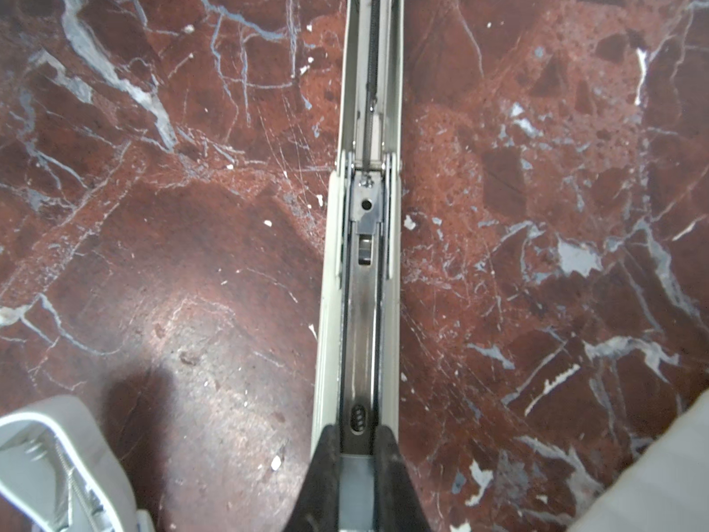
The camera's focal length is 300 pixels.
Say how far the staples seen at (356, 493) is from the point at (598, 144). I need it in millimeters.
173 mm.
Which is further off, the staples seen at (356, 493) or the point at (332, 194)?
The point at (332, 194).
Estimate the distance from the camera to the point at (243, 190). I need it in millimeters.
138 mm.
